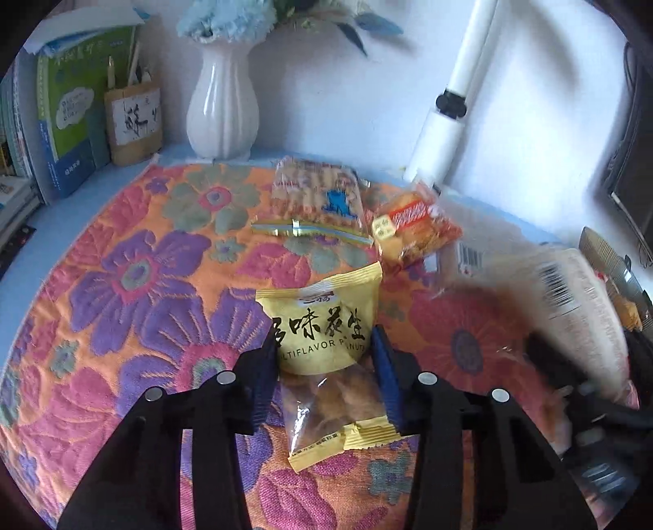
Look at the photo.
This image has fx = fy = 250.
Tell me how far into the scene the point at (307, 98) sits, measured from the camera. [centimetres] About 28.1 centimetres from the camera.
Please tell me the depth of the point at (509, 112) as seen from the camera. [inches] It's 9.4 inches away.
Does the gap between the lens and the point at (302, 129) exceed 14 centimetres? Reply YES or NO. YES
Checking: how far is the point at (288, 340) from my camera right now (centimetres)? I'd estimate 10.3 centimetres.
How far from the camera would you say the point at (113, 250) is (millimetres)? About 148 millimetres.
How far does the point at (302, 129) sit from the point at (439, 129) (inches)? It comes to 7.4 inches.
